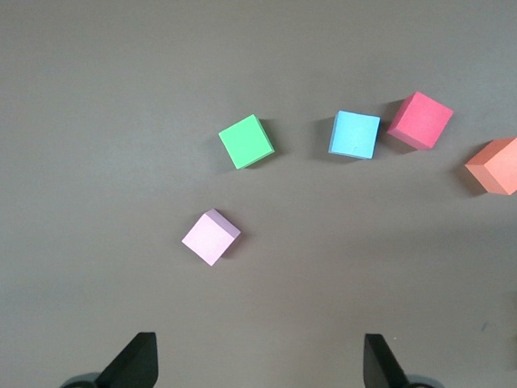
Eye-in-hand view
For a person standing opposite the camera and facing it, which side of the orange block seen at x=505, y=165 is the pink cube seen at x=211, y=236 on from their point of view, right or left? Right.
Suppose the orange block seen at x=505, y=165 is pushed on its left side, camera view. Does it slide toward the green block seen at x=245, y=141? No.
